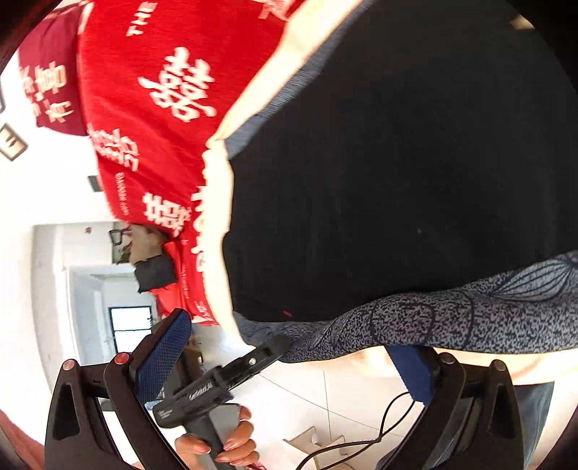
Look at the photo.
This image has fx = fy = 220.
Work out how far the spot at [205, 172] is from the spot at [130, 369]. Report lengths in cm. 53.4 centimeters.
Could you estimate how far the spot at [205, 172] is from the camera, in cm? 52.2 centimeters.
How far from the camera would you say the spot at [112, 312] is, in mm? 3507 millimeters.
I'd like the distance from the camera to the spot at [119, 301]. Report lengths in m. 3.633 meters.
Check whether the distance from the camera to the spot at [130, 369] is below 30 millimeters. No.
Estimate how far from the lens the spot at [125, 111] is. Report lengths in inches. 15.9 inches.
